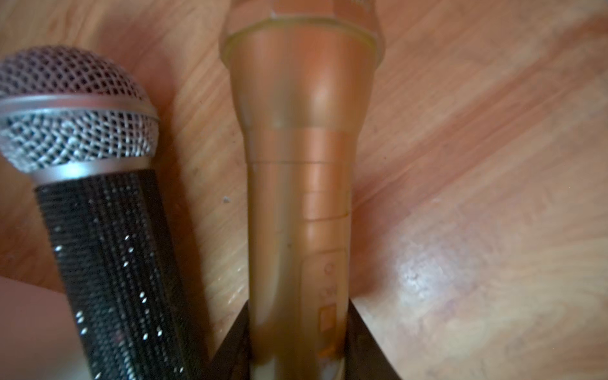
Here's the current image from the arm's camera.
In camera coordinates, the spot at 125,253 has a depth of 86 mm.
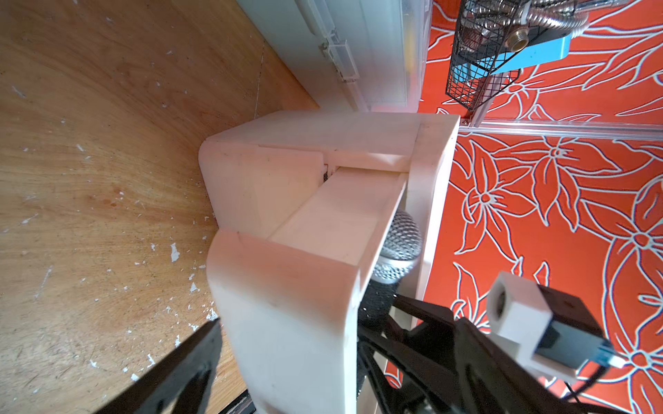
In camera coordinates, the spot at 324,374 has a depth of 104 mm.
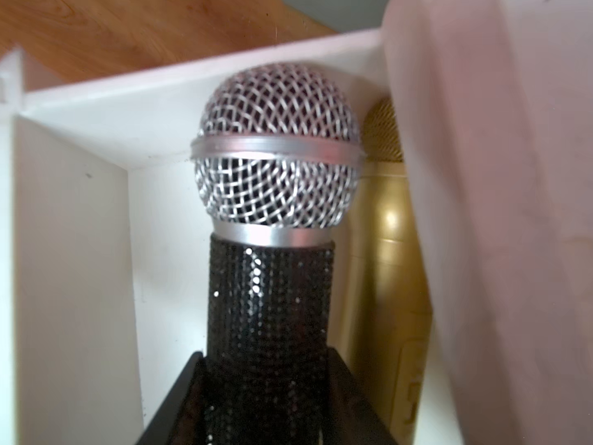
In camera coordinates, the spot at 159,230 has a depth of 129 mm.
